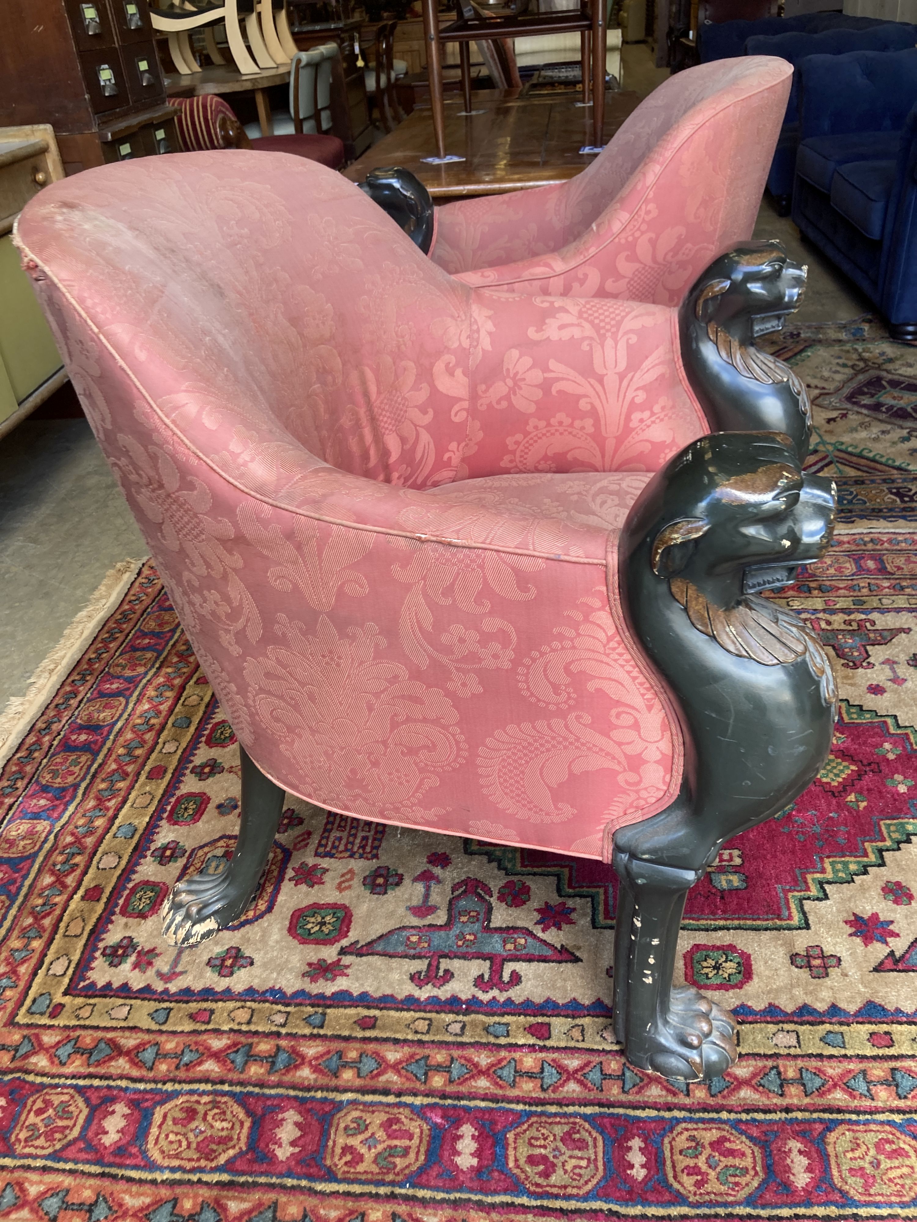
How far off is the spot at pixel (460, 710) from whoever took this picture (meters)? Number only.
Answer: 1.36
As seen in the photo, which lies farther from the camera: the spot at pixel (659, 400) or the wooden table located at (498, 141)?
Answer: wooden table located at (498, 141)
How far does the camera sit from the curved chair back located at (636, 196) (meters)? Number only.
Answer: 1.94
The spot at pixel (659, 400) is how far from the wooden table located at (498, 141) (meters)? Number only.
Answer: 1.91
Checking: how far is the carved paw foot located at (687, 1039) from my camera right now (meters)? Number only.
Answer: 1.51
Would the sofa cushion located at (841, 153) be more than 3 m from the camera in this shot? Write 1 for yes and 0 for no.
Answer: 1
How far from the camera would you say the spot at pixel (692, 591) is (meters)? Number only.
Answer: 1.21
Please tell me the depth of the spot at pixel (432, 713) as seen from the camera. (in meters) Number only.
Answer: 1.37
